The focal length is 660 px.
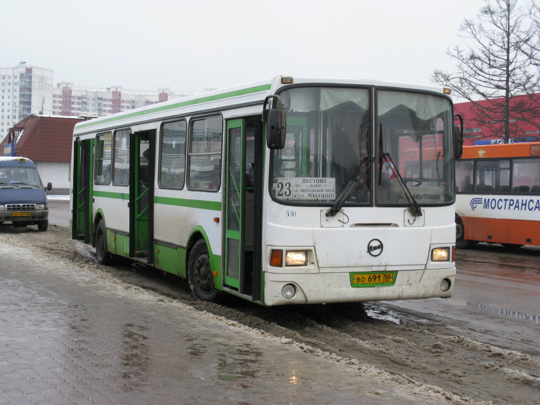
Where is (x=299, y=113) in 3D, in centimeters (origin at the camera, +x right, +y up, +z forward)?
(32, 99, 728)

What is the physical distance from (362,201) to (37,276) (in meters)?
6.17

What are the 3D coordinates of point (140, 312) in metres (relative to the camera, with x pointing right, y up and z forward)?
(-1.59, -1.36, 8.09)

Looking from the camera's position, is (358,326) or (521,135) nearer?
(358,326)

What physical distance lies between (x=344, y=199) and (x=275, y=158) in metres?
0.89

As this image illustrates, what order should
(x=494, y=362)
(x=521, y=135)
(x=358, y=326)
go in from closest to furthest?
(x=494, y=362) < (x=358, y=326) < (x=521, y=135)

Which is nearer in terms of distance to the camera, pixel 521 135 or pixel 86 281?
pixel 86 281

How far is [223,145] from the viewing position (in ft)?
27.7

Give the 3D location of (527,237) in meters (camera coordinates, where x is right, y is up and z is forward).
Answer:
(6.56, -0.89, 16.73)

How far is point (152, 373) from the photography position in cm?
554

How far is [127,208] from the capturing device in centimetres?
1172

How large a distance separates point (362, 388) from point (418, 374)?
876 mm

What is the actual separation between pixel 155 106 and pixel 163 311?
3.97 metres

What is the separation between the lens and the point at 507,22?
2677 cm

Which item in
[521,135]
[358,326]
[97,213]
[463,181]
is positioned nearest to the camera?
[358,326]

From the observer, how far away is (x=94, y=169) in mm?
13789

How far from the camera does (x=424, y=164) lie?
782 cm

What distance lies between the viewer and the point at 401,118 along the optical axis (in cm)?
769

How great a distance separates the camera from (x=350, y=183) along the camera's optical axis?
7.36m

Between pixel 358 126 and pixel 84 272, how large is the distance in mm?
6212

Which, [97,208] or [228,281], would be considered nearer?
[228,281]

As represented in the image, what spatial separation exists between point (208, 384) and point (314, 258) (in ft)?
7.81

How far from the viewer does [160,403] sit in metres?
4.79
